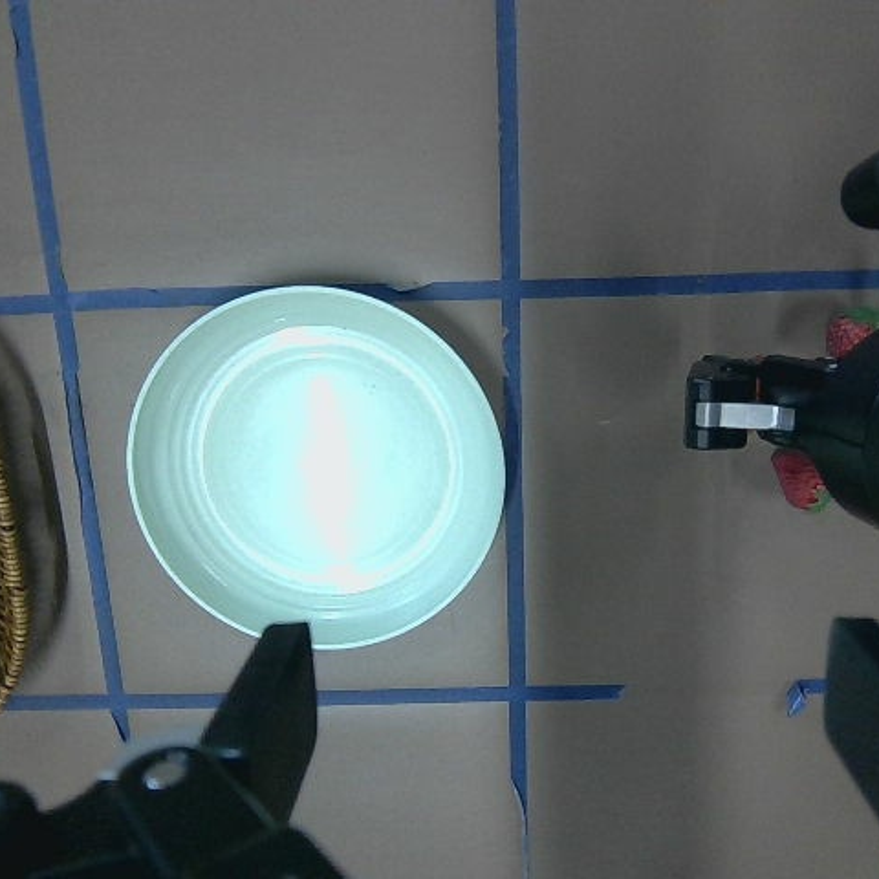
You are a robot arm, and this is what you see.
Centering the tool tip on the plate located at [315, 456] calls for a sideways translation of twelve centimetres left.
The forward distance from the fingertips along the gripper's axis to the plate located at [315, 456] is thirty centimetres.
